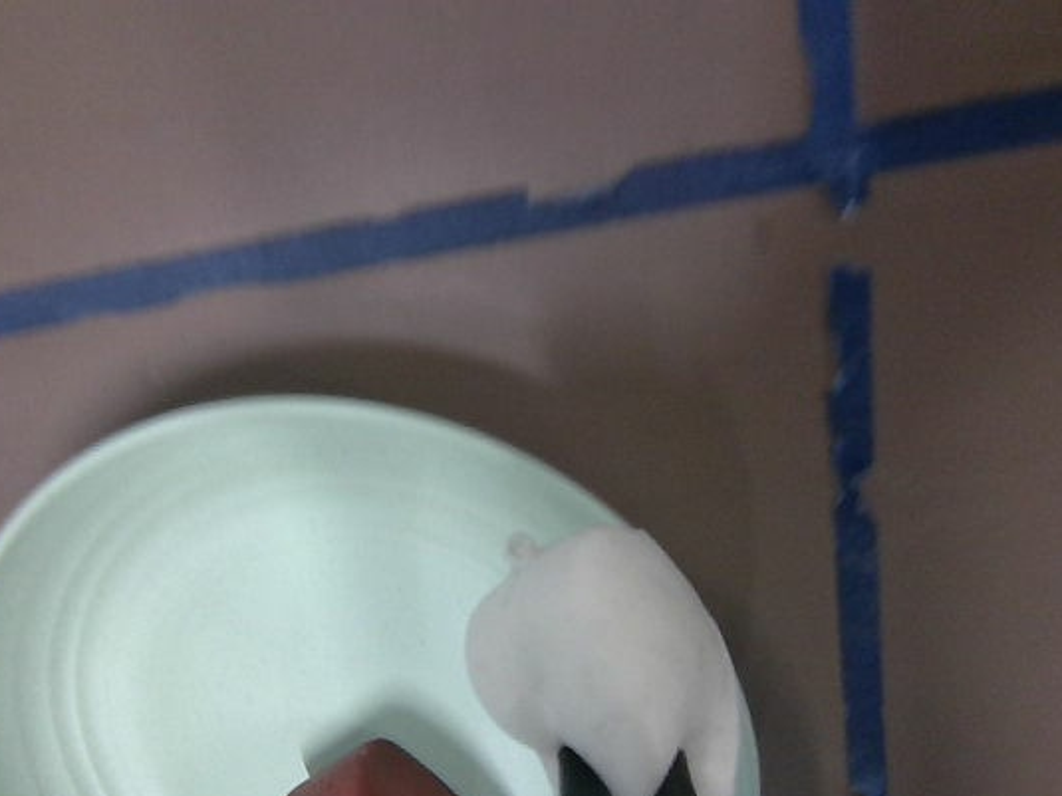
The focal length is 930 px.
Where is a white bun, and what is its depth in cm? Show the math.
Location: (594, 658)
Edge pixels: (540, 758), (702, 603)
Apparent span = sqrt((702 - 540)^2 + (758 - 603)^2) = 224 px
Physical span: about 4.1 cm
Distance from the camera = focal length * physical span / apparent span = 930 * 4.1 / 224 = 17.0 cm
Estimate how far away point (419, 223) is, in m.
0.20
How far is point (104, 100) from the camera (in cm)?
19.1
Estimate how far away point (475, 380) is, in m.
0.21
